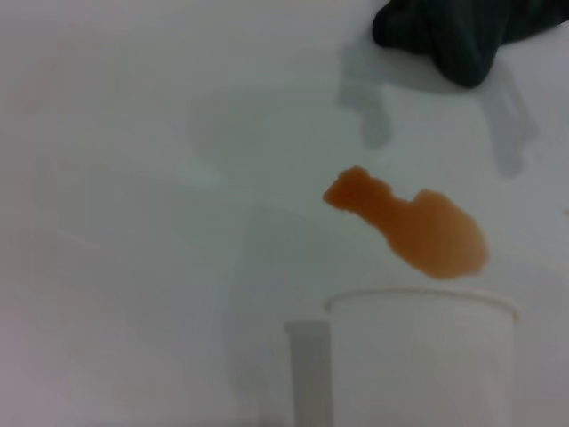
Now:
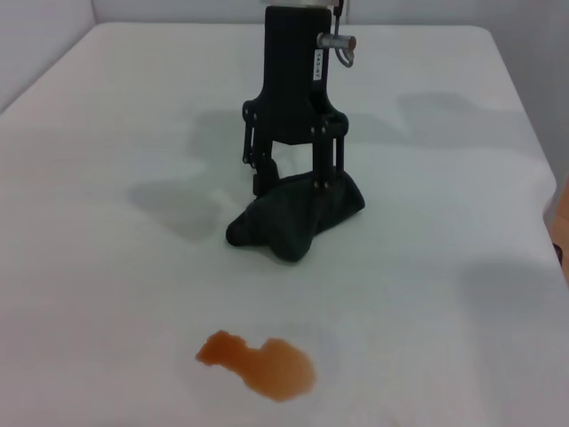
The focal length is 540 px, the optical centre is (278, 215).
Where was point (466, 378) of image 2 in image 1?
out of view
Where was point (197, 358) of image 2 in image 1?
[325, 198]
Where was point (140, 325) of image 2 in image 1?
[250, 137]
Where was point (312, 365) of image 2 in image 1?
[483, 237]
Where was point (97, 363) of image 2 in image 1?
[192, 179]
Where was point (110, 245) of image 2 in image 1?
[209, 15]
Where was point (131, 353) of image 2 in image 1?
[237, 175]
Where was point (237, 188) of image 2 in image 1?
out of view
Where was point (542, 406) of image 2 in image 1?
out of view
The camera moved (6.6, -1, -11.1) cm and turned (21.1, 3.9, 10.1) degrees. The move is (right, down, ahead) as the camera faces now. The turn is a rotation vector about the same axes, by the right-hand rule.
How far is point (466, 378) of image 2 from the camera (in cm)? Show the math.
Same point in image 1: out of view, so can't triangulate
Depth: about 34.8 cm
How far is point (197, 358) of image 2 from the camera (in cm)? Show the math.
Same point in image 1: (325, 198)
Lens distortion: small
With the camera's turn undone = (325, 198) rotated by (-21.1, -3.9, -10.1) degrees = (304, 397)
Shift in x = 304 - 197 = 107 px
Pixels from centre = 304 - 278 = 26 px
Depth = (focal length * move right - pixels from centre * move ahead) / shift = (540 * 6.6 - 26 * (-11.1)) / 107 = (3564 - (-288.6)) / 107 = 3852.6 / 107 = 36.0 cm
